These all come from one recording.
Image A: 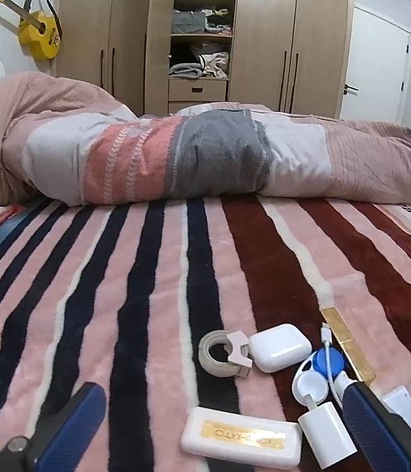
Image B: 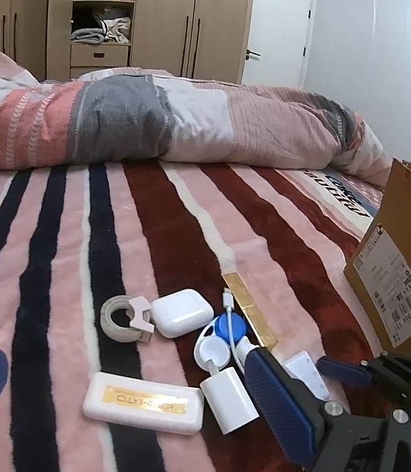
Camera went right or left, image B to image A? left
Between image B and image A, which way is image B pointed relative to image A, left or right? right
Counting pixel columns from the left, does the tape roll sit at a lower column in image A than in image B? no
